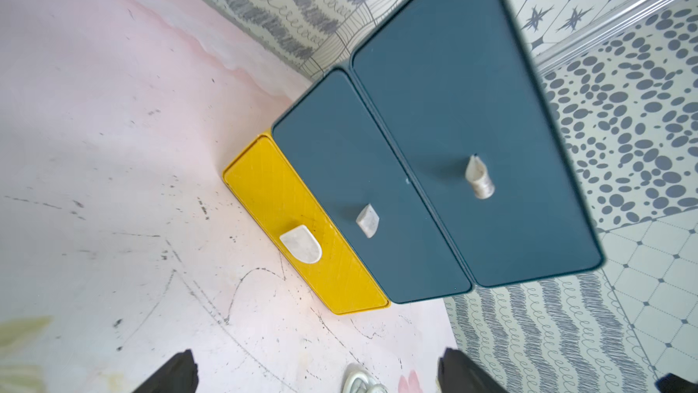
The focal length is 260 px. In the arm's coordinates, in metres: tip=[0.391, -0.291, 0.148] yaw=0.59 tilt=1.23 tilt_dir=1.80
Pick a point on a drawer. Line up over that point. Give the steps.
Drawer: at (327, 135)
Where the gripper would land: (177, 389)
Error right in the picture ≈ 0.011 m
Error up in the picture ≈ 0.133 m
Picture right, in the arm's axes = (cos(yaw), sin(yaw)) = (cos(0.59), sin(0.59)) = (0.831, 0.556)
Picture up, in the arm's axes = (-sin(yaw), cos(yaw)) = (-0.556, 0.831)
Move = error right · picture right + error up · picture up = 0.011 · (0.831, 0.556) + 0.133 · (-0.556, 0.831) = (-0.065, 0.117) m
Goal = tip + move = (0.391, -0.291) + (-0.065, 0.117) = (0.326, -0.174) m
Length of the move = √((-0.065)² + 0.117²) = 0.134 m
Lined up before the move (within 0.02 m)? 0.134 ≥ 0.02, so no
